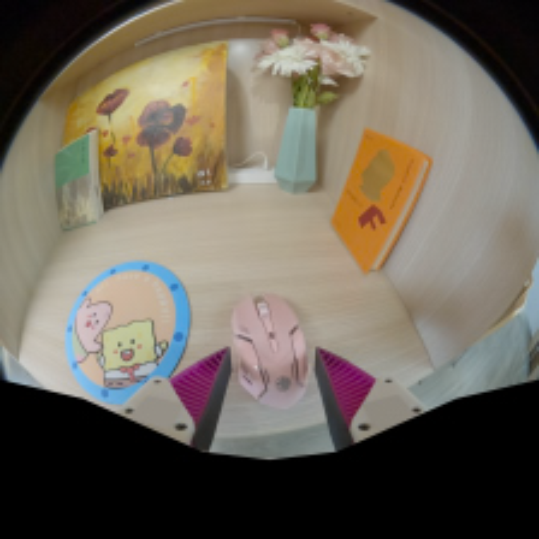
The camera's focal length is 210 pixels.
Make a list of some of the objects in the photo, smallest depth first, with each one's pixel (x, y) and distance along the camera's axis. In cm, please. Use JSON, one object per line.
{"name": "pink computer mouse", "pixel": [268, 338], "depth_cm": 17.5}
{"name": "round cartoon mouse pad", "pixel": [131, 326], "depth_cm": 20.8}
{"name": "orange book", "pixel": [386, 181], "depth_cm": 22.4}
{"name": "teal vase", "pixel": [294, 167], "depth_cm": 39.5}
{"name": "white power strip", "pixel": [251, 174], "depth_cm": 47.4}

